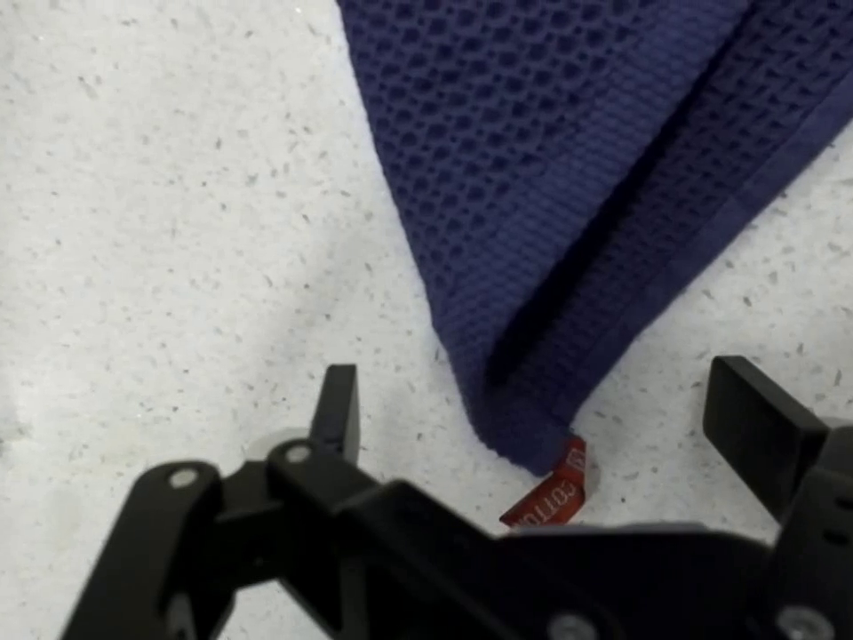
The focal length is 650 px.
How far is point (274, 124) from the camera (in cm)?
17.9
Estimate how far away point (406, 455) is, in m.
0.21
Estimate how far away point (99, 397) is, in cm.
23.6
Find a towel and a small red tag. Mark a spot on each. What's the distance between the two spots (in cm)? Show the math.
Towel: pixel (475, 178), depth ≈ 15.0 cm
Small red tag: pixel (552, 494), depth ≈ 19.0 cm
Difference in the image plane ≈ 8.9 cm
Depth difference = 19.0 - 15.0 = 4.0 cm
Straight-line distance = √(difference in the image plane² + depth difference²) = √(8.9² + 4.0²) = 9.8 cm
